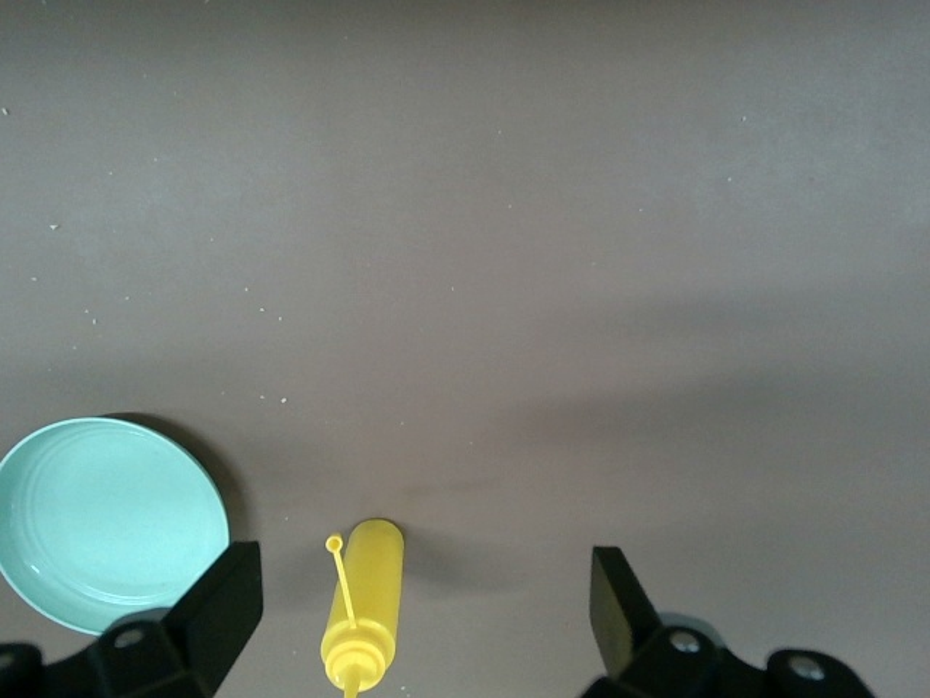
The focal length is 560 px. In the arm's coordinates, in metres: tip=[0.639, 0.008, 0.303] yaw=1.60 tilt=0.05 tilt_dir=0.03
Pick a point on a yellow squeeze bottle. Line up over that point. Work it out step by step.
Yellow squeeze bottle: at (359, 639)
Where the gripper would land: (451, 363)
Offset right in the image: about -0.058 m
Offset up in the image: about -0.148 m
Image right, in the arm's axes = (cos(yaw), sin(yaw)) = (cos(1.60), sin(1.60)) = (-0.029, 1.000)
Image up, in the arm's axes = (-sin(yaw), cos(yaw)) = (-1.000, -0.029)
Move = offset right * image right + offset up * image up = -0.058 * (-0.029, 1.000) + (-0.148) * (-1.000, -0.029) = (0.150, -0.054) m
New position = tip + move = (0.639, 0.008) + (0.150, -0.054) = (0.789, -0.046) m
Distance to move = sqrt(0.150^2 + (-0.054)^2) = 0.159 m
Lined up to begin with (within 0.02 m)? 0.159 >= 0.02, so no
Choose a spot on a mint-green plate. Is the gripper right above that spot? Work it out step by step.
Mint-green plate: at (114, 524)
Where the gripper would land: (451, 363)
Offset right in the image: about -0.297 m
Offset up in the image: about -0.137 m
Image right, in the arm's axes = (cos(yaw), sin(yaw)) = (cos(1.60), sin(1.60)) = (-0.029, 1.000)
Image up, in the arm's axes = (-sin(yaw), cos(yaw)) = (-1.000, -0.029)
Move = offset right * image right + offset up * image up = -0.297 * (-0.029, 1.000) + (-0.137) * (-1.000, -0.029) = (0.146, -0.293) m
New position = tip + move = (0.639, 0.008) + (0.146, -0.293) = (0.785, -0.285) m
Distance to move = sqrt(0.146^2 + (-0.293)^2) = 0.327 m
Lined up (within 0.02 m)? 0.327 >= 0.02, so no
